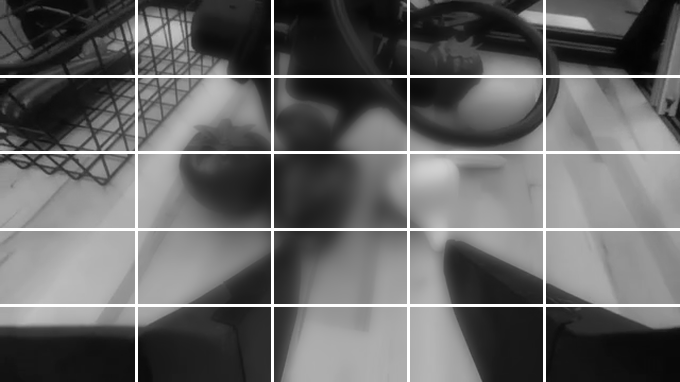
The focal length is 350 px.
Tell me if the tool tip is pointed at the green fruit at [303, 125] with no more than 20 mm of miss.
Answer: No
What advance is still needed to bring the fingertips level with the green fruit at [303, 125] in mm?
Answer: 210 mm
